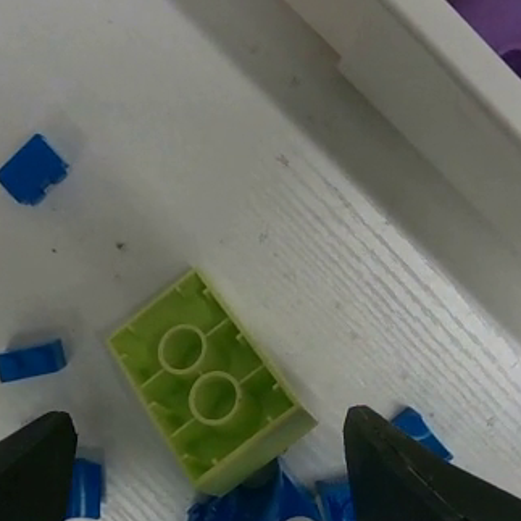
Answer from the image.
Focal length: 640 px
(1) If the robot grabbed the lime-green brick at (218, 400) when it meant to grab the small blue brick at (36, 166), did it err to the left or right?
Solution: Right
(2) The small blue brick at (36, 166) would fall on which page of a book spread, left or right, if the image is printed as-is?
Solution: Left
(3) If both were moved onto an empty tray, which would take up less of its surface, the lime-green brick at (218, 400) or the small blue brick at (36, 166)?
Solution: The small blue brick
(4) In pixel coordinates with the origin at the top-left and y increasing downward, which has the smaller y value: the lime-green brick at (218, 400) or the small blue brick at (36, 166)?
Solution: The small blue brick
